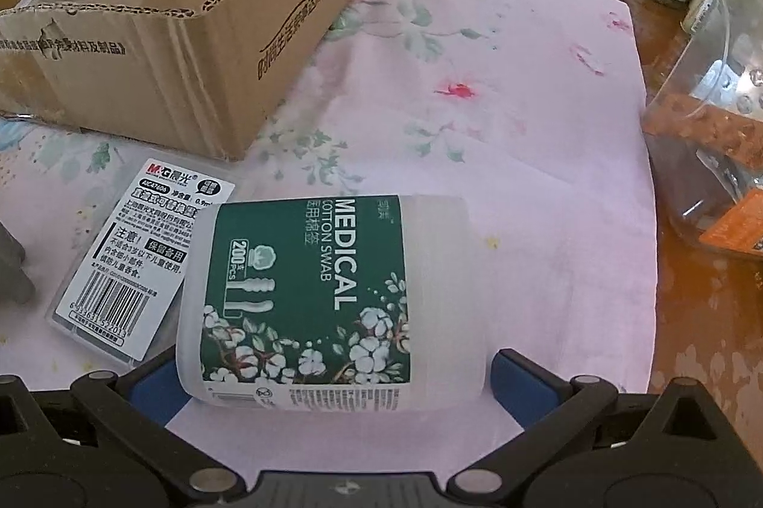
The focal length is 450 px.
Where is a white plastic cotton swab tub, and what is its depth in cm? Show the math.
Location: (326, 297)
Edges: (181, 305), (483, 302)
Span in the image = √((483 - 181)² + (305 - 302)²) = 302 px
Physical span ≈ 8.2 cm
Depth = focal length · physical span / span in the image = 450 · 8.2 / 302 = 12.2 cm
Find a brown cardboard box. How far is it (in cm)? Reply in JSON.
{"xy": [169, 32], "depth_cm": 12.1}
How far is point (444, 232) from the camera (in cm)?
12.5
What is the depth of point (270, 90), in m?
0.180
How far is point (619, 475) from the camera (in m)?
0.051
